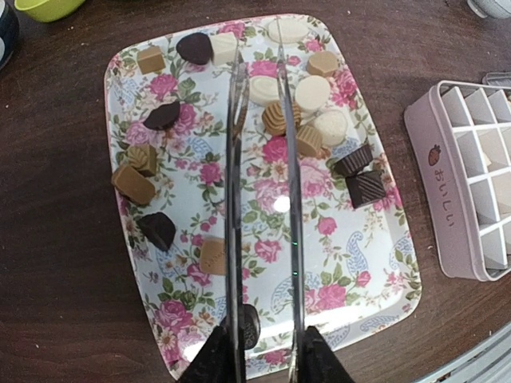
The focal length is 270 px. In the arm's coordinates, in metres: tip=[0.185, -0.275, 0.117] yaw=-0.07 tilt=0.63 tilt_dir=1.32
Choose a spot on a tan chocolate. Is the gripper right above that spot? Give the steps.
Tan chocolate: pixel (128, 181)
Going straight down, the gripper lands at: (248, 295)
Error right in the picture: about -0.087 m
Error up in the picture: about 0.079 m
Picture right, in the arm's axes = (cos(yaw), sin(yaw)) = (cos(-0.07), sin(-0.07)) = (0.998, -0.070)
Picture up, in the arm's axes = (-sin(yaw), cos(yaw)) = (0.070, 0.998)
Move = error right * picture right + error up * picture up = -0.087 * (0.998, -0.070) + 0.079 * (0.070, 0.998) = (-0.081, 0.085) m
Goal = tip + move = (0.185, -0.275) + (-0.081, 0.085) = (0.104, -0.190) m
Distance to move = sqrt((-0.081)^2 + 0.085^2) = 0.117 m
Lined up (within 0.02 m)? 0.117 >= 0.02, so no
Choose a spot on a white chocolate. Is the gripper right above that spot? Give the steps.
White chocolate: pixel (224, 43)
Going straight down, the gripper lands at: (248, 295)
Error right in the picture: about -0.026 m
Error up in the picture: about 0.210 m
Picture right, in the arm's axes = (cos(yaw), sin(yaw)) = (cos(-0.07), sin(-0.07)) = (0.998, -0.070)
Picture up, in the arm's axes = (-sin(yaw), cos(yaw)) = (0.070, 0.998)
Move = error right * picture right + error up * picture up = -0.026 * (0.998, -0.070) + 0.210 * (0.070, 0.998) = (-0.011, 0.211) m
Goal = tip + move = (0.185, -0.275) + (-0.011, 0.211) = (0.174, -0.064) m
Distance to move = sqrt((-0.011)^2 + 0.211^2) = 0.211 m
Lined up (within 0.02 m)? 0.211 >= 0.02, so no
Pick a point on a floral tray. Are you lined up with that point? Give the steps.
Floral tray: pixel (362, 282)
Going straight down, the gripper lands at: (248, 295)
Error right in the picture: about 0.094 m
Error up in the picture: about 0.007 m
Picture right, in the arm's axes = (cos(yaw), sin(yaw)) = (cos(-0.07), sin(-0.07)) = (0.998, -0.070)
Picture up, in the arm's axes = (-sin(yaw), cos(yaw)) = (0.070, 0.998)
Move = error right * picture right + error up * picture up = 0.094 * (0.998, -0.070) + 0.007 * (0.070, 0.998) = (0.094, 0.000) m
Goal = tip + move = (0.185, -0.275) + (0.094, 0.000) = (0.279, -0.275) m
Distance to move = sqrt(0.094^2 + 0.000^2) = 0.094 m
Lined up (within 0.02 m)? 0.094 >= 0.02, so no
